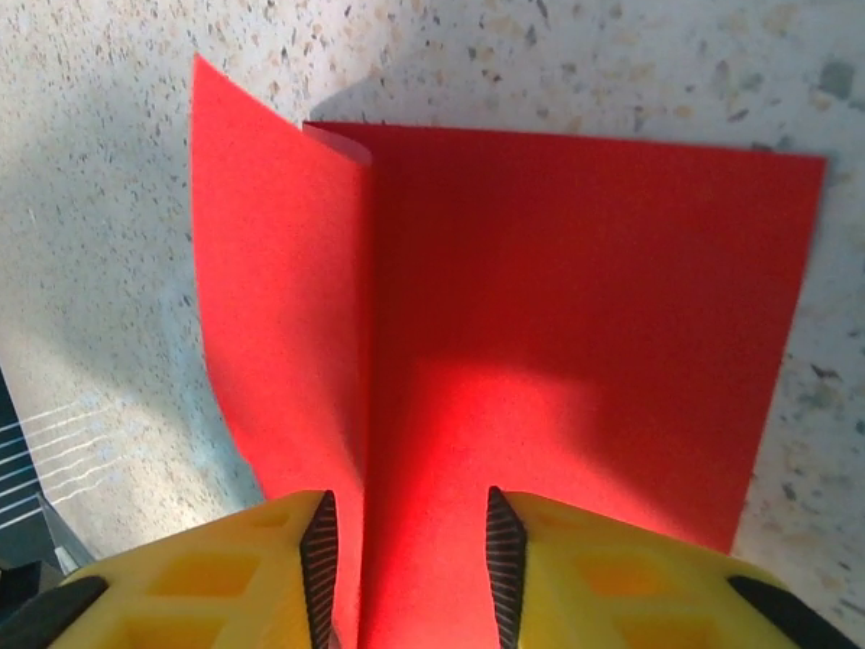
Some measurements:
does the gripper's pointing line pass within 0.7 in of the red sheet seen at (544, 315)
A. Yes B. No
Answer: B
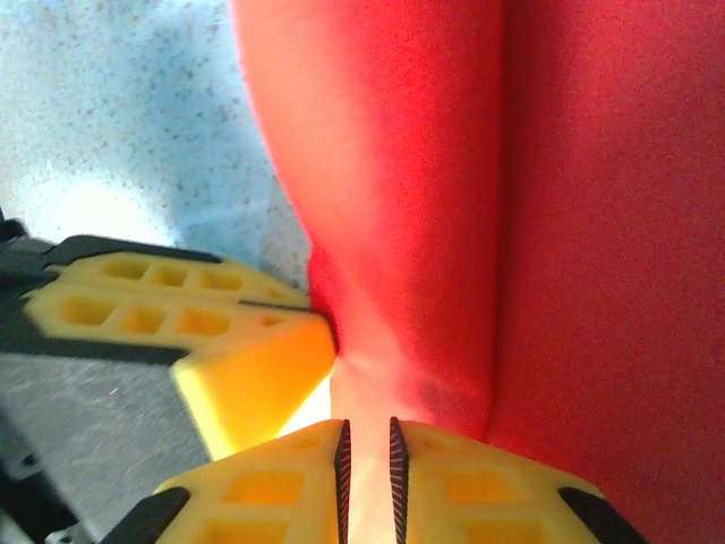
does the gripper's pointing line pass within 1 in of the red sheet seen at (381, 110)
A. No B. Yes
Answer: A
